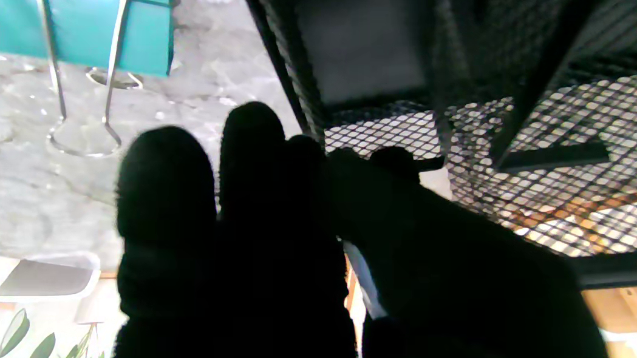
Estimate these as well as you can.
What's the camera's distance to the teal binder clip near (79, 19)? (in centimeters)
10.1
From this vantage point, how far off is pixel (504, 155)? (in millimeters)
80
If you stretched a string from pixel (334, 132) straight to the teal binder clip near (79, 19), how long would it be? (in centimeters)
10.5
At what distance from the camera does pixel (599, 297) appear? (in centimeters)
27.1
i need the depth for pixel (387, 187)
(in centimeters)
7.7
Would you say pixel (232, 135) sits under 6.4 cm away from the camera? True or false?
false
